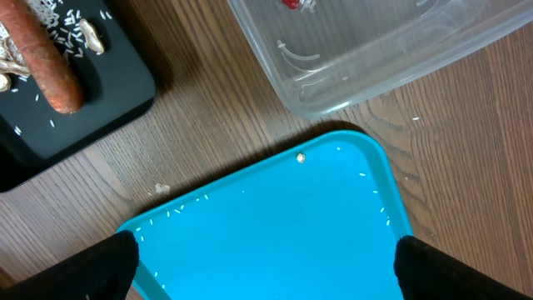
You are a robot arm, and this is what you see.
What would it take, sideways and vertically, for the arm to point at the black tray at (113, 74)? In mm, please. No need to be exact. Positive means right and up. [-137, 28]
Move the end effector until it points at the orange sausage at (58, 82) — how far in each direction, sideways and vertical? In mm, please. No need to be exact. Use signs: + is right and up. [-170, 26]
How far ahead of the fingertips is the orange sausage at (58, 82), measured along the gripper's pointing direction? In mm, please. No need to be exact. 148
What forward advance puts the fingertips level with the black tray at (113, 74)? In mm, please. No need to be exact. 174
